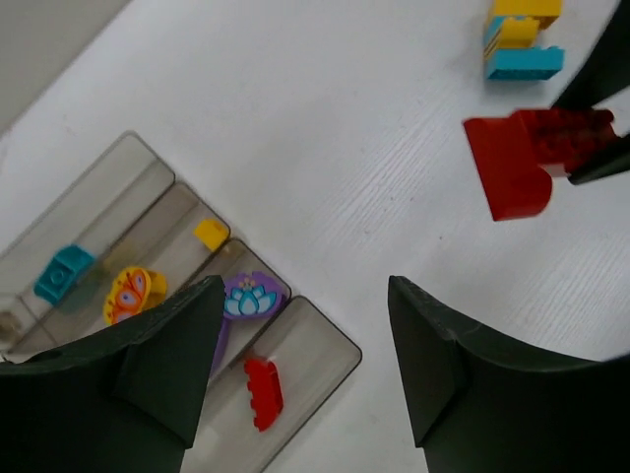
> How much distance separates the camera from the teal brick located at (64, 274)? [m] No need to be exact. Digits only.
0.38
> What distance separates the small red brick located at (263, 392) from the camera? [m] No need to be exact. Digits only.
0.34
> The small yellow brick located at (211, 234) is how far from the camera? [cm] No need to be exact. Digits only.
37
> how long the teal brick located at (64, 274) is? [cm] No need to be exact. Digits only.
6
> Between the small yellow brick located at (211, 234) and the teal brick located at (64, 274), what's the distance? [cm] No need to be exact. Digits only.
15
